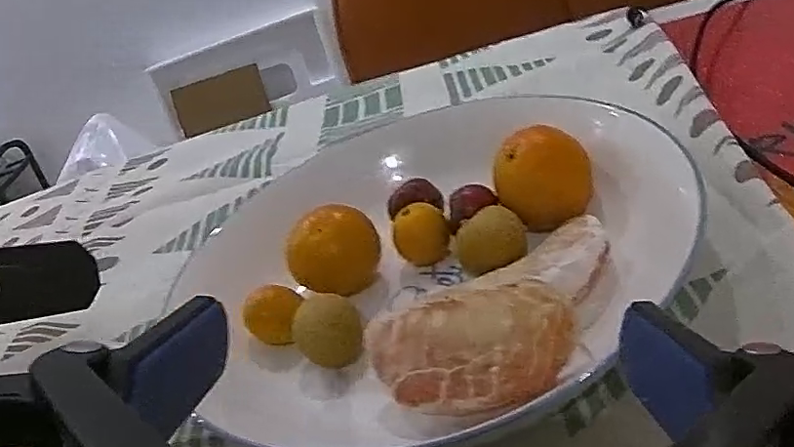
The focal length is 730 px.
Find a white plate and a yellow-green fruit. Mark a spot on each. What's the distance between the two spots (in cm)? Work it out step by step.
White plate: at (271, 399), depth ≈ 24.3 cm
Yellow-green fruit: at (326, 328), depth ≈ 25.6 cm
Offset in the image plane ≈ 3.0 cm
Depth offset = 25.6 − 24.3 = 1.3 cm
Distance = √(offset in the image plane² + depth offset²) = √(3.0² + 1.3²) = 3.3 cm
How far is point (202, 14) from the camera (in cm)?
173.0
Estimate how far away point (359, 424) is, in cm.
22.8
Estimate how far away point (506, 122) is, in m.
0.333
